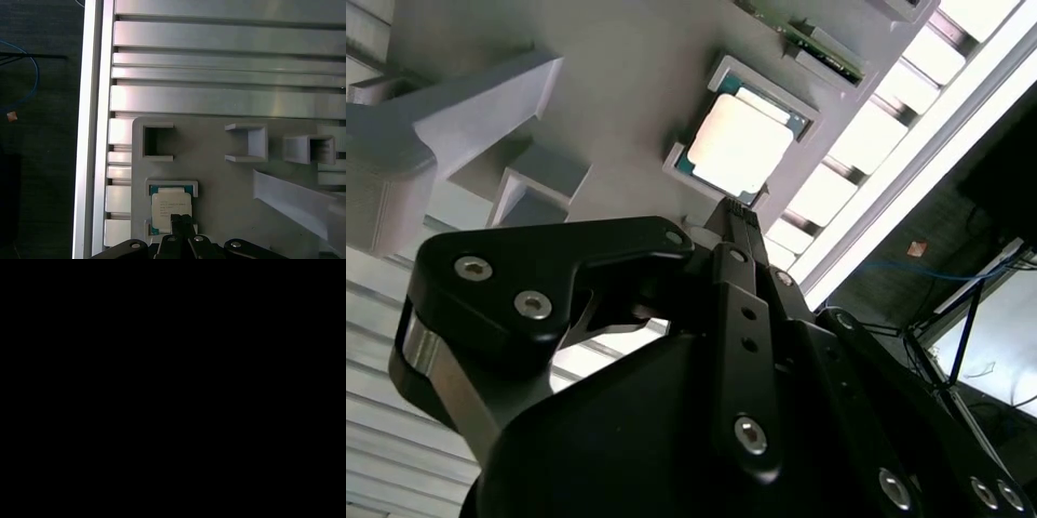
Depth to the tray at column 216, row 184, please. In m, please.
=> About 0.246m.
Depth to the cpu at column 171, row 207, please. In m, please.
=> About 0.228m.
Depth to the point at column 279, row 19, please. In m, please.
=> About 0.260m.
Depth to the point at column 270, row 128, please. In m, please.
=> About 0.250m.
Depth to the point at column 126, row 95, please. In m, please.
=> About 0.255m.
